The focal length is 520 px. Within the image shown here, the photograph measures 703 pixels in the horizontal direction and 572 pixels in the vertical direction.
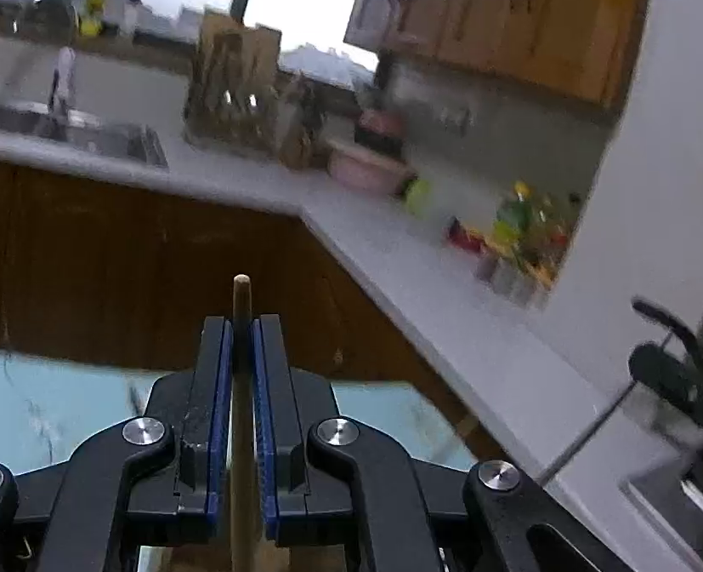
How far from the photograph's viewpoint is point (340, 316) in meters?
1.120

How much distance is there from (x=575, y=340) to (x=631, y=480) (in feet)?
1.273

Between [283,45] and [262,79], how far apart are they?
15.99 inches

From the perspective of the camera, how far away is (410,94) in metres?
1.937

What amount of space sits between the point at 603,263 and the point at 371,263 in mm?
483

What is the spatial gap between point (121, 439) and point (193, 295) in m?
1.322

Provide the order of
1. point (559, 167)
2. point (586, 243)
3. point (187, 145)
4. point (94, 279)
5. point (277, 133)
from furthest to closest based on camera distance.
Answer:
point (277, 133), point (187, 145), point (559, 167), point (94, 279), point (586, 243)

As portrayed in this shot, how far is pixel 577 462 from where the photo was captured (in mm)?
651

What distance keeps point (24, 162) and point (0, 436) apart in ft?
2.707

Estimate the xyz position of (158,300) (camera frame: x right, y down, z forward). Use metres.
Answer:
(-0.500, 0.047, 1.310)

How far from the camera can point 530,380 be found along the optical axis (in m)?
0.849

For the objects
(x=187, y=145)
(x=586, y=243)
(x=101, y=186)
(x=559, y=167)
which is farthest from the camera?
(x=187, y=145)

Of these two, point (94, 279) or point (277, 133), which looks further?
point (277, 133)

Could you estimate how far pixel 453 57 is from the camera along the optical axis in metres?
1.279

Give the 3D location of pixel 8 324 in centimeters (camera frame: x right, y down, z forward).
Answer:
(-87.3, 13.2, 115.5)

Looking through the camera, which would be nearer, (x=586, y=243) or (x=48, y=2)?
(x=586, y=243)

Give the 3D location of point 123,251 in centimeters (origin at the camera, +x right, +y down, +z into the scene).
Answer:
(-55.6, -7.6, 120.2)

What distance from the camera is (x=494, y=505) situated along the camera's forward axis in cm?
7.6

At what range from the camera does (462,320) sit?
3.241ft

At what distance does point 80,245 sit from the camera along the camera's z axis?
114.5 centimetres

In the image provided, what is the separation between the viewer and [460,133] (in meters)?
1.670

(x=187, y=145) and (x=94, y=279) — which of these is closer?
(x=94, y=279)

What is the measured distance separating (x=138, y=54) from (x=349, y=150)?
2.507 feet
